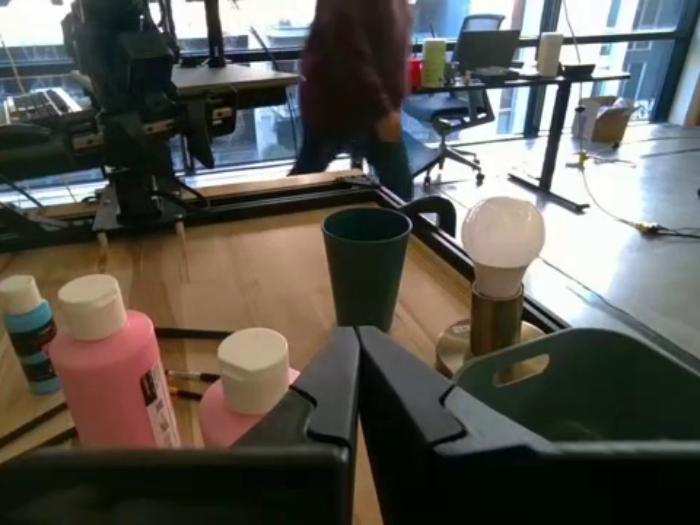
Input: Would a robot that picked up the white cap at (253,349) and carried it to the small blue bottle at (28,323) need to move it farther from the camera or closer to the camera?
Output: farther
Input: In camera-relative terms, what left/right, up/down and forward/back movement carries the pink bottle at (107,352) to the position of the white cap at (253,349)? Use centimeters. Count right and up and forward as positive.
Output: 7.6, 1.0, -4.6
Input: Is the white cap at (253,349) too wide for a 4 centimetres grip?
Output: No
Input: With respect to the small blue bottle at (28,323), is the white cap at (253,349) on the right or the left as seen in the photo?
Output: right
